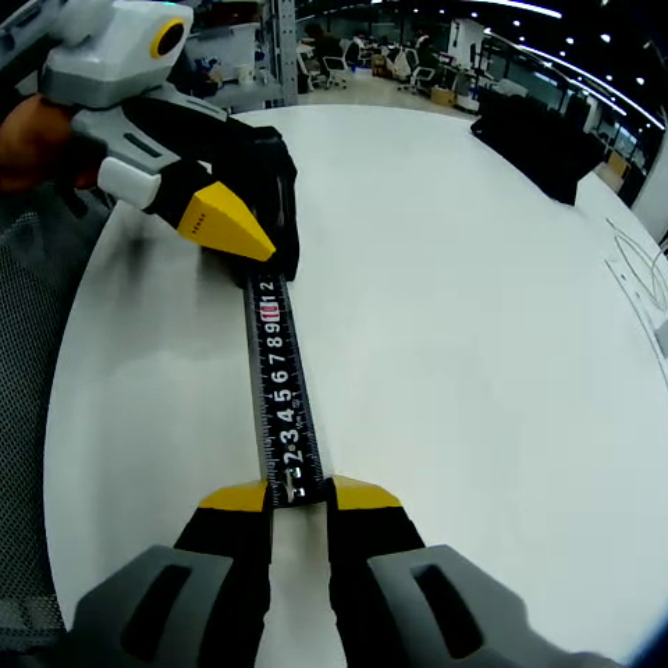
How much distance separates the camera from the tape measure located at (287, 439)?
Around 123 mm
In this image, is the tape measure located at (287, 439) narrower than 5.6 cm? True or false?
True
